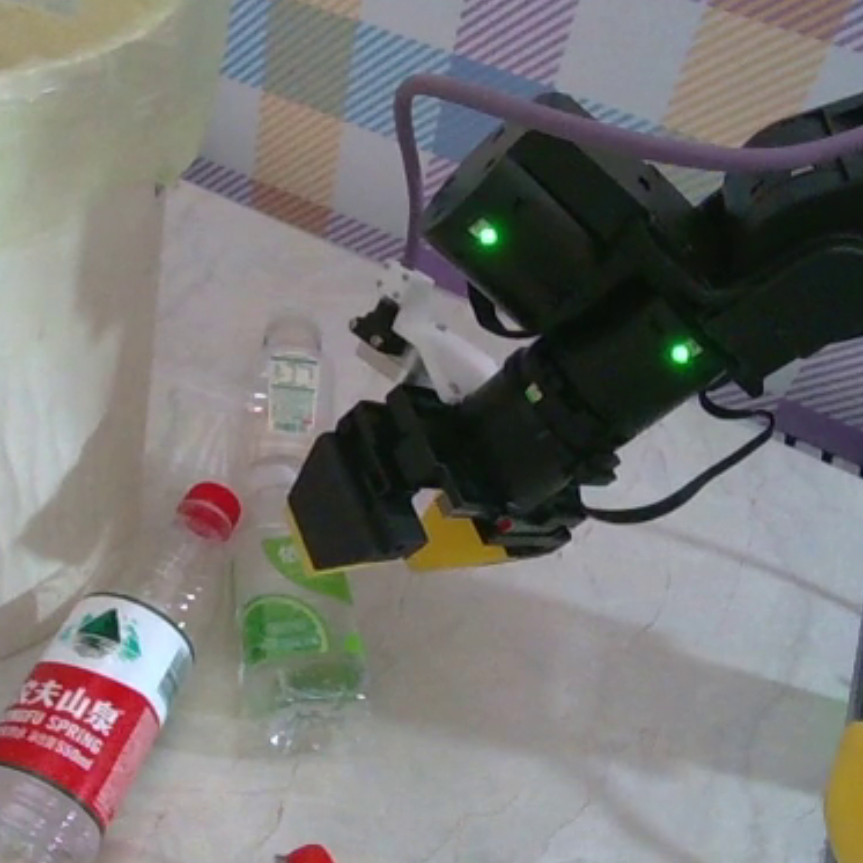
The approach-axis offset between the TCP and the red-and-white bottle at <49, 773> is 7.5 in.
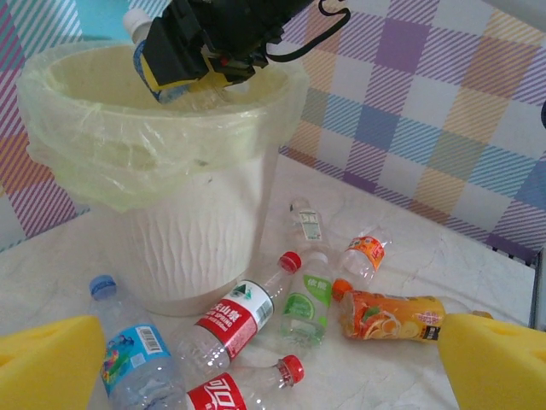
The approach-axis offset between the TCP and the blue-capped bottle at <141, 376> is 6.2 in.
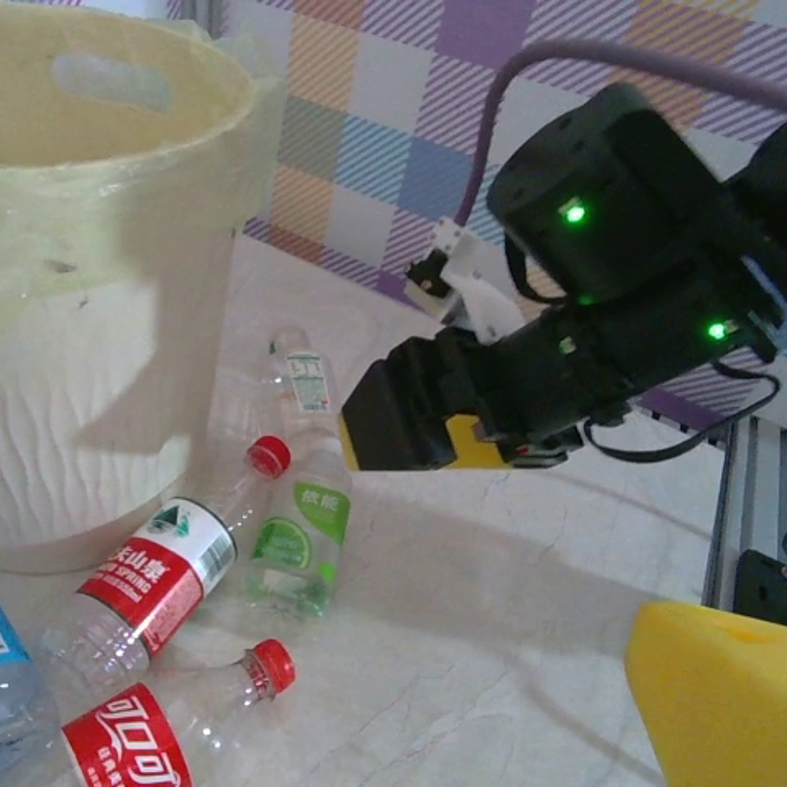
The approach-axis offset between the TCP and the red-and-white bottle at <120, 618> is 8.1 in.
